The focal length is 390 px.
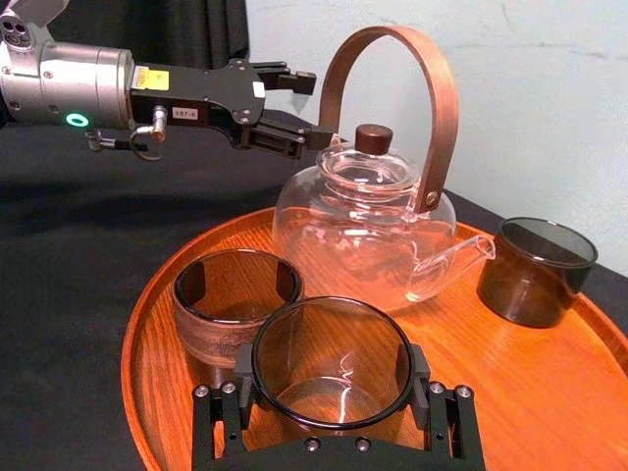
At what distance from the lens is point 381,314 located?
0.600ft

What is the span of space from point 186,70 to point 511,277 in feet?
0.97

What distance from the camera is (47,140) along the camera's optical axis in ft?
1.89

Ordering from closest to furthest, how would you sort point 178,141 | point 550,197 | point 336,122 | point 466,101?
point 336,122, point 550,197, point 466,101, point 178,141

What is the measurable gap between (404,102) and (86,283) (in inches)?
18.39

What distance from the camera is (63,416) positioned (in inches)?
8.11

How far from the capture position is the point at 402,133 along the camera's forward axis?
0.58m

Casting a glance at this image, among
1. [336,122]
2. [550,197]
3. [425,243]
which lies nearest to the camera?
[425,243]

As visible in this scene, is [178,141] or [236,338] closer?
[236,338]

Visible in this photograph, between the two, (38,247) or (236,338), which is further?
(38,247)

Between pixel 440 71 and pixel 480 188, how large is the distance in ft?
1.00

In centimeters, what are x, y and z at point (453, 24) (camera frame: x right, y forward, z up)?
(16.8, 46.8, 26.6)

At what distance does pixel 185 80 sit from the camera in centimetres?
29.7

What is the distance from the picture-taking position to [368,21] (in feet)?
1.91

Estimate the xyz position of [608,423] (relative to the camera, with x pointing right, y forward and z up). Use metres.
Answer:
(0.169, 0.221, -0.105)

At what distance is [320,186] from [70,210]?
28.4cm

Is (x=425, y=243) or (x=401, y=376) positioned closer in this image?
(x=401, y=376)

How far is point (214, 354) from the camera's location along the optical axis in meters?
0.19

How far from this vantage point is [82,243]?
0.35 metres

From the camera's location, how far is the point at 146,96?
0.28 meters

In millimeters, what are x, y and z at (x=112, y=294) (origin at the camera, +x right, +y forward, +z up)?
(-155, 291, -40)

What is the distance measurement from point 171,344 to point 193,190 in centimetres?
24.9

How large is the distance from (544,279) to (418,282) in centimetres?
9.0
